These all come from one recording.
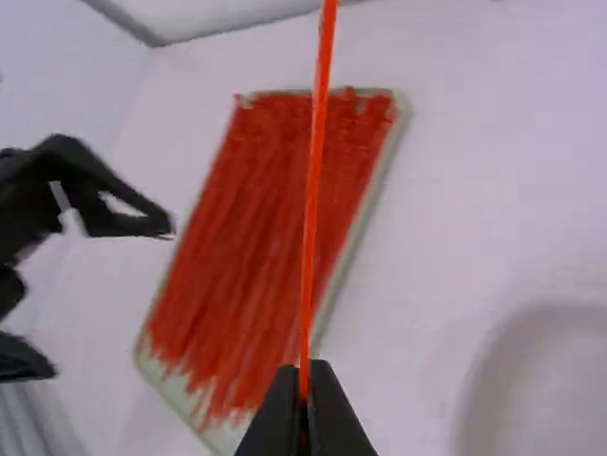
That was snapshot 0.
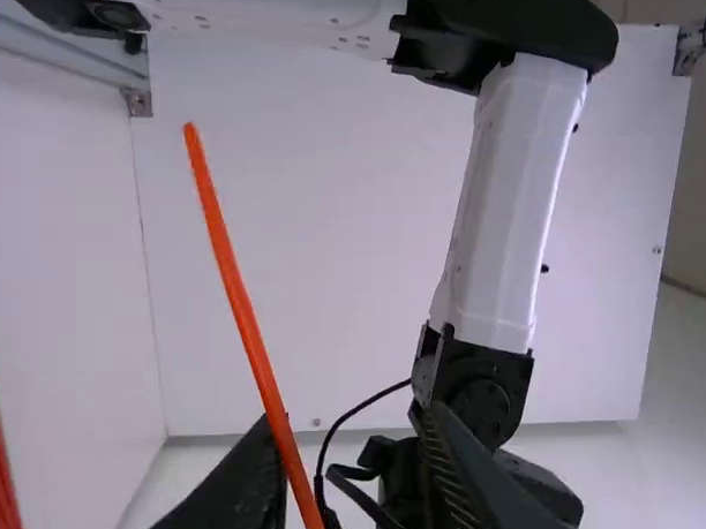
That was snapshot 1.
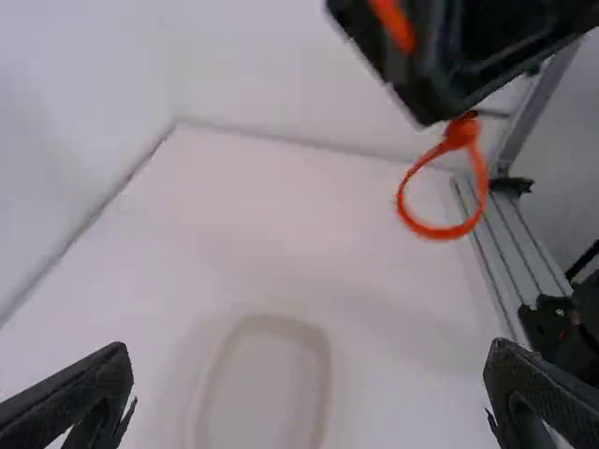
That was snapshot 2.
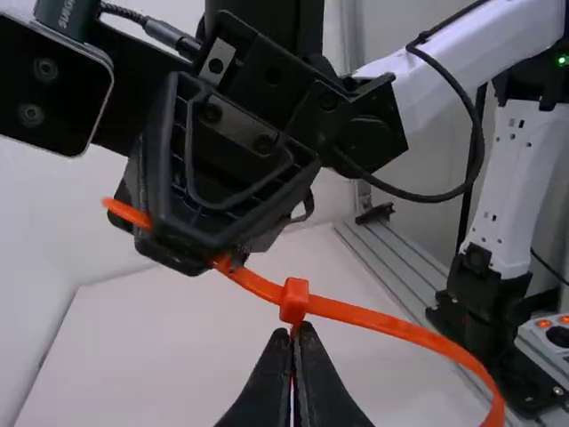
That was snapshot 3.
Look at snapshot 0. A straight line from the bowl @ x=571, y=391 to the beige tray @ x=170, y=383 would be 39 centimeters long.
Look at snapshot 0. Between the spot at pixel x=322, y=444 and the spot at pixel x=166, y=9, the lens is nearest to the spot at pixel x=322, y=444.
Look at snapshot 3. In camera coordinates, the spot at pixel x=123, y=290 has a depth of 83 centimeters.
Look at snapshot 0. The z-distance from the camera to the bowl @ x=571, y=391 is 25 centimeters.
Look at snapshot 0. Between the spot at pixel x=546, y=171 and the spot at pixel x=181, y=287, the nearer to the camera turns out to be the spot at pixel x=546, y=171.
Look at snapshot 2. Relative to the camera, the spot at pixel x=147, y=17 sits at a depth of 69 centimeters.
